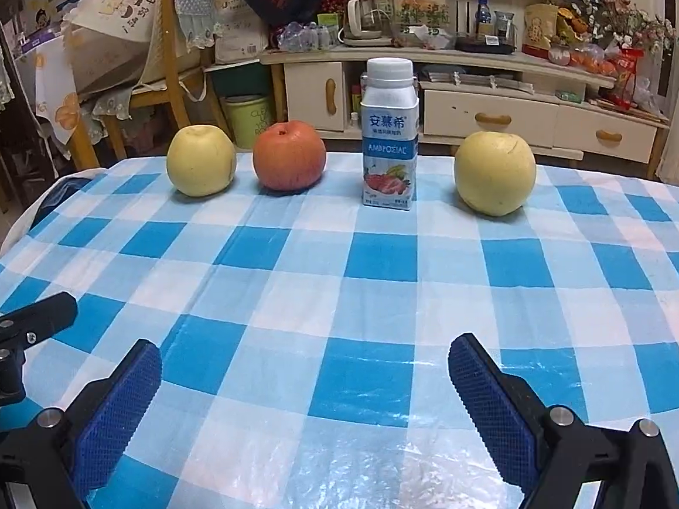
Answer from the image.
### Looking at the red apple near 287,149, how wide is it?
approximately 7.5 cm

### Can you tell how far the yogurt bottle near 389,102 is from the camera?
approximately 27.4 cm

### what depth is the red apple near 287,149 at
approximately 34.6 cm

